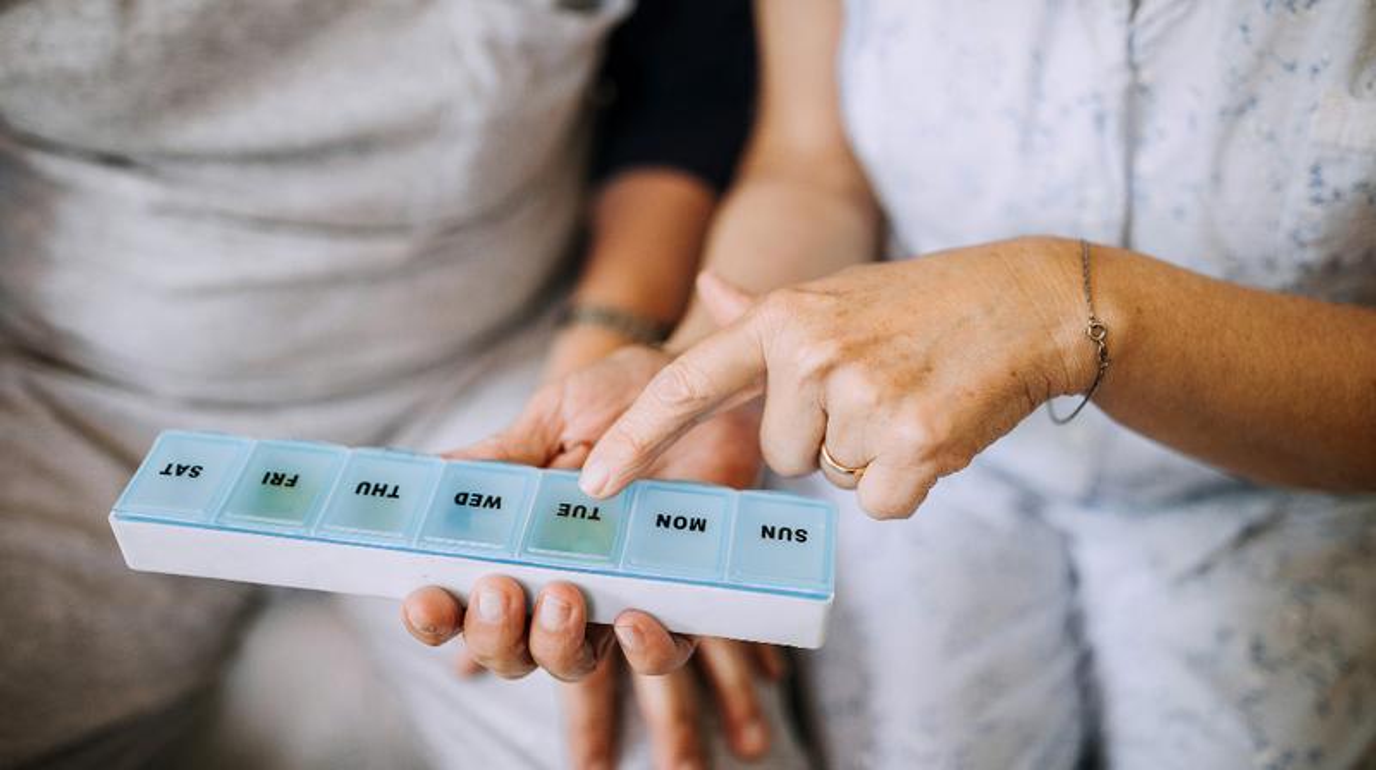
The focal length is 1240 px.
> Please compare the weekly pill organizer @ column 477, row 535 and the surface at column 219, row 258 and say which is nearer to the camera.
The weekly pill organizer @ column 477, row 535
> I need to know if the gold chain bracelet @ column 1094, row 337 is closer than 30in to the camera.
Yes
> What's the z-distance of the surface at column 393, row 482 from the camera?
15in
